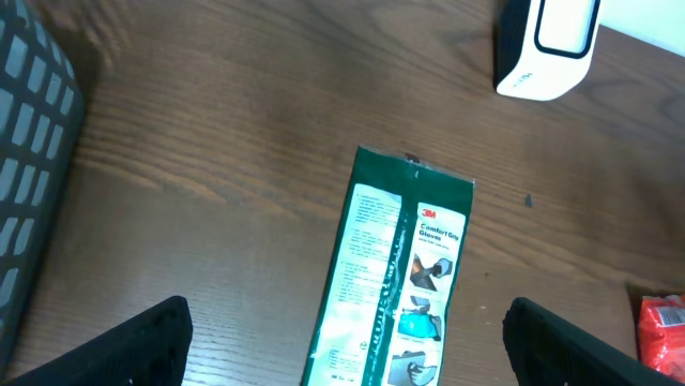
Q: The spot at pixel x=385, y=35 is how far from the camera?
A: Its depth is about 16.0 inches.
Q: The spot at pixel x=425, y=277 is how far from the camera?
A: Its depth is about 14.2 inches.
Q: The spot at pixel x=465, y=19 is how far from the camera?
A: Its depth is about 17.1 inches.
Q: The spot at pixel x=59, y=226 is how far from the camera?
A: Its depth is about 12.0 inches.
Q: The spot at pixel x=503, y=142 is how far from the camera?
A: Its depth is about 16.6 inches.
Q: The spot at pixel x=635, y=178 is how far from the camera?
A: Its depth is about 18.2 inches.
